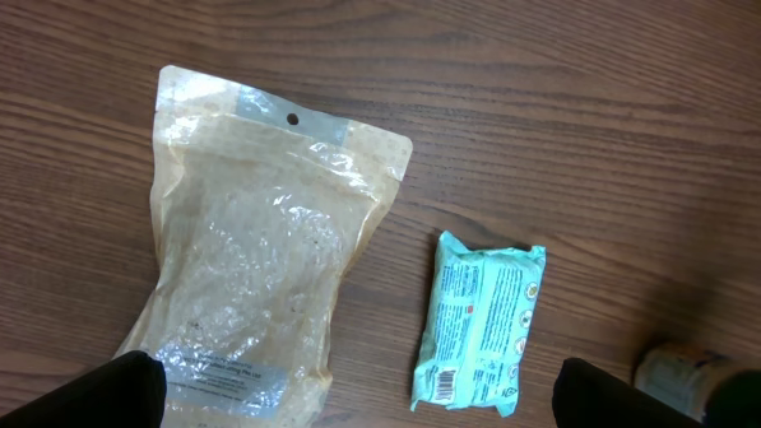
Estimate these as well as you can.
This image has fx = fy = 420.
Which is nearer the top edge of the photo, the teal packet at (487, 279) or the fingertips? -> the teal packet at (487, 279)
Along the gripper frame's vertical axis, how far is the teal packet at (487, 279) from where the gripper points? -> down by 78 millimeters
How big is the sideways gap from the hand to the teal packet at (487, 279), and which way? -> right by 89 millimeters
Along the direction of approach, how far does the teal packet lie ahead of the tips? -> 162 millimeters
